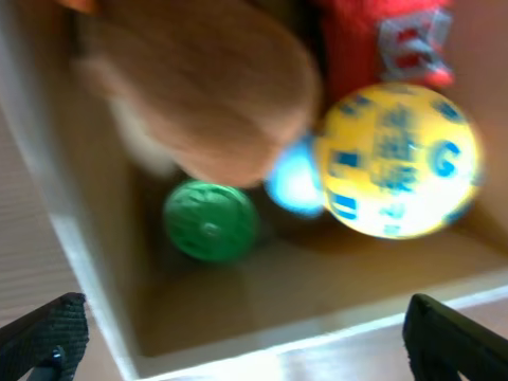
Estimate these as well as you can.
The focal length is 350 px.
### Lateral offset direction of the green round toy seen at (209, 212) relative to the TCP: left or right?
Left.

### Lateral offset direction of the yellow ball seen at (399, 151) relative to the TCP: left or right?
Right.

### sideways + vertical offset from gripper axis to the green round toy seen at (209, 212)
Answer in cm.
Left by 1.7cm, then down by 2.6cm.

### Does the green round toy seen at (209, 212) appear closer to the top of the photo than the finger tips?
Yes.

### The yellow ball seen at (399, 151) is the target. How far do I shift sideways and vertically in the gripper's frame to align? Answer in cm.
Right by 5.9cm, then up by 3.0cm.

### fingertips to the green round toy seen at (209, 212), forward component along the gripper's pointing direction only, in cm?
10.2cm.

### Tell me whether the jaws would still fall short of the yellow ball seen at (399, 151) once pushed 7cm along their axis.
No.

